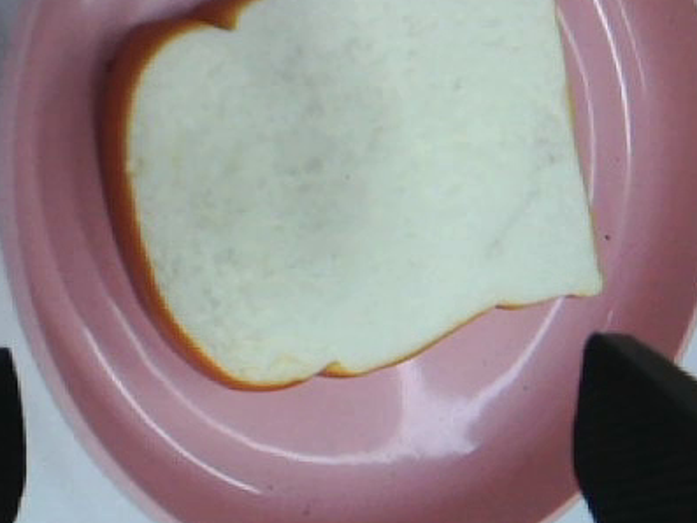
Tell me how far into the scene point column 661, row 88 sits, measured from the camera.
1) 0.126 meters 2) 0.566 meters 3) 0.059 meters 4) 0.267 meters
4) 0.267 meters
Work out how far point column 79, row 53 is from point column 273, row 30.
1) 0.020 meters 2) 0.045 meters
2) 0.045 meters
Point column 404, row 502 vs point column 79, row 53: how much deeper into the scene is the first?
1) 0.016 meters 2) 0.031 meters 3) 0.062 meters
3) 0.062 meters
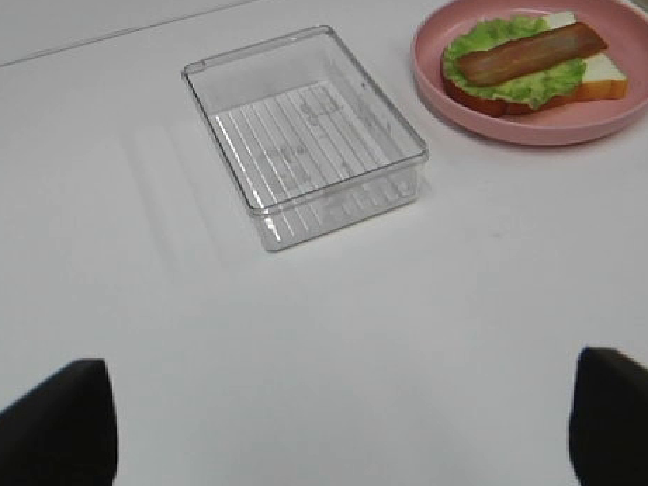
Tell me how far into the scene point column 302, row 145 sits, measured from the camera.
1) 0.566 meters 2) 1.518 meters 3) 2.486 meters 4) 0.927 meters
1) 0.566 meters
Work out how far point column 302, row 145 is from point column 58, row 412.
1) 0.924 meters 2) 0.248 meters 3) 0.479 meters 4) 1.783 meters
3) 0.479 meters
Point column 180, row 127 vs point column 346, row 242: how much deeper into the scene is the first?
1) 0.152 meters 2) 0.101 meters
2) 0.101 meters
